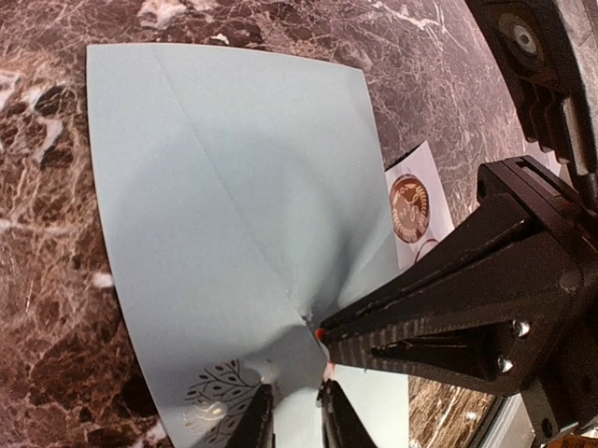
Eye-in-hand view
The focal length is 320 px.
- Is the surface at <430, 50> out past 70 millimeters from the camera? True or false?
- true
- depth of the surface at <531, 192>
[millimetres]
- Looks like 87 millimeters.
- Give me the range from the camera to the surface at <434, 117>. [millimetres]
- The camera is 168 millimeters from the surface at <434, 117>.
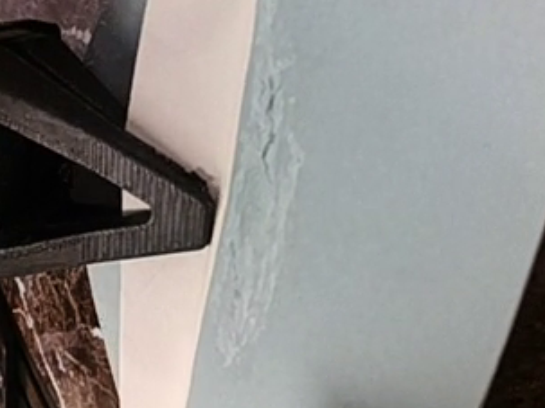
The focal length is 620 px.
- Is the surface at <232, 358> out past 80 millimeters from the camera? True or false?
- true
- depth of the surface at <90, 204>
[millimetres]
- Looks like 175 millimeters.
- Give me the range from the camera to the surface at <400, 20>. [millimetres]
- The camera is 101 millimeters from the surface at <400, 20>.
